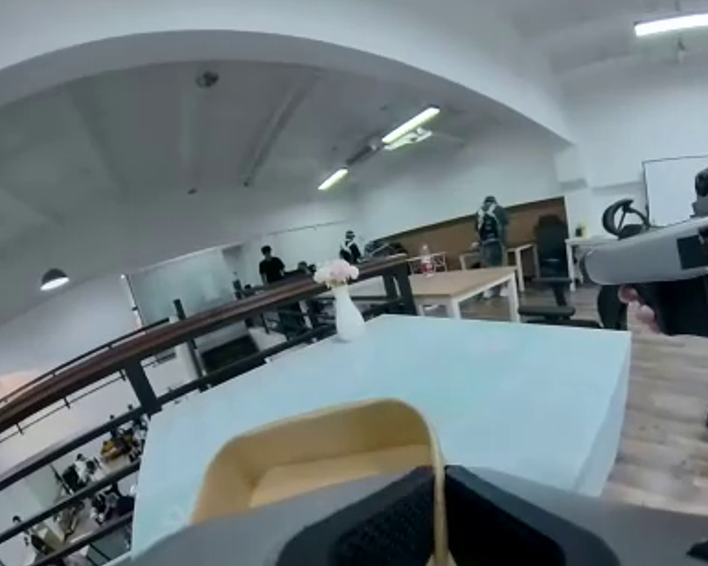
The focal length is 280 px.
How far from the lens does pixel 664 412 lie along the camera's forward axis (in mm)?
737

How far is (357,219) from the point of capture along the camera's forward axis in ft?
21.63

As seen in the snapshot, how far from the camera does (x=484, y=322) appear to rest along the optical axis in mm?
810

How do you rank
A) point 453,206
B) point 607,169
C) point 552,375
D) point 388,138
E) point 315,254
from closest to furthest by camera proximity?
point 552,375 → point 607,169 → point 388,138 → point 453,206 → point 315,254

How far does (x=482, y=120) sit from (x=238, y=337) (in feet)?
22.68

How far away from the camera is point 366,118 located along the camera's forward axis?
4.67 m

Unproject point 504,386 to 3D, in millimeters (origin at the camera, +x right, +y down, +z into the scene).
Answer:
(274, 190, 436)

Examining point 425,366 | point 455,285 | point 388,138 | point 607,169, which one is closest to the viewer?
point 425,366

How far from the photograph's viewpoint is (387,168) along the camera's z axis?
622.9cm

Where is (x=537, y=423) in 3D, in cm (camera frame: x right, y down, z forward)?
(26.3, 20.5, 31.2)

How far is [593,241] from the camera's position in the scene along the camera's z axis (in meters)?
2.99

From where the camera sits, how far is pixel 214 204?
6209 mm

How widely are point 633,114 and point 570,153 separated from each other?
1073mm

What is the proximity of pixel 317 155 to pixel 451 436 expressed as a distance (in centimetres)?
632.2

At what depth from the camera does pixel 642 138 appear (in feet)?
7.62

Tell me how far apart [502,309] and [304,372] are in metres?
3.27

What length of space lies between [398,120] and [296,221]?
118.77 inches

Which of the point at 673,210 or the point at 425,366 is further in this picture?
the point at 673,210

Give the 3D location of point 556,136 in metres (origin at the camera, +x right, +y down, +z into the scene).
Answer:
(2.390, -2.001, 2.802)

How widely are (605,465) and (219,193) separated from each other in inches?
287.39

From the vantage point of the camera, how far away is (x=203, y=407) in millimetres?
774

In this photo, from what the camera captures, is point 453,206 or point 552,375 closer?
point 552,375
